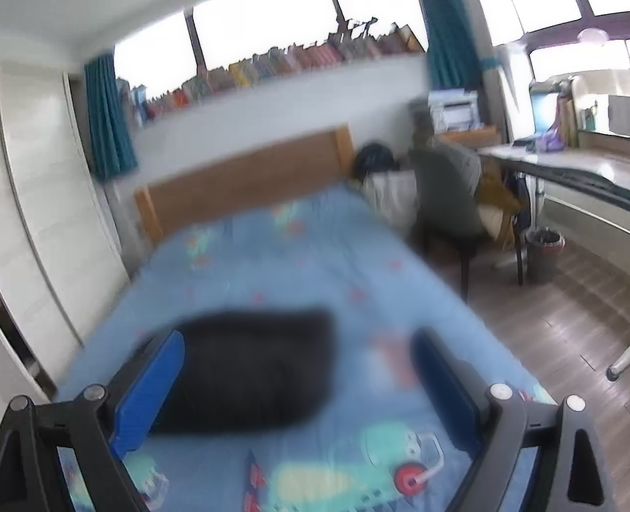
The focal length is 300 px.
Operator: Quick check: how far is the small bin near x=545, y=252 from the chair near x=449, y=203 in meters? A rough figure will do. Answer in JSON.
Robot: {"answer_m": 0.7}
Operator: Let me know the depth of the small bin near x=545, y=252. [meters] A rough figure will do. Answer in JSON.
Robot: {"answer_m": 1.3}
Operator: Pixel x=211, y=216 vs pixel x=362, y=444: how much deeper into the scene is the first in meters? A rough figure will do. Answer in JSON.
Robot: {"answer_m": 1.5}
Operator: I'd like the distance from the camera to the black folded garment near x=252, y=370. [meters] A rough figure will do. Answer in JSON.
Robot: {"answer_m": 0.6}
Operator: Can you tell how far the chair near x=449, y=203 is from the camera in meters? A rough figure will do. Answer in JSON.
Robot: {"answer_m": 1.4}
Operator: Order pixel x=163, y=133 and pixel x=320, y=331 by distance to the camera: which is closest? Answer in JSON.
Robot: {"answer": "pixel x=320, y=331"}
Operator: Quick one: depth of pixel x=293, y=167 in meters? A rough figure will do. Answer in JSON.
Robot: {"answer_m": 2.0}
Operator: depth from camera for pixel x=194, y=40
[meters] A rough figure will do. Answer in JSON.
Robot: {"answer_m": 1.7}
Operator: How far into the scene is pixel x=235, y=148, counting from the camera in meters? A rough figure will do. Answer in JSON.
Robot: {"answer_m": 1.9}
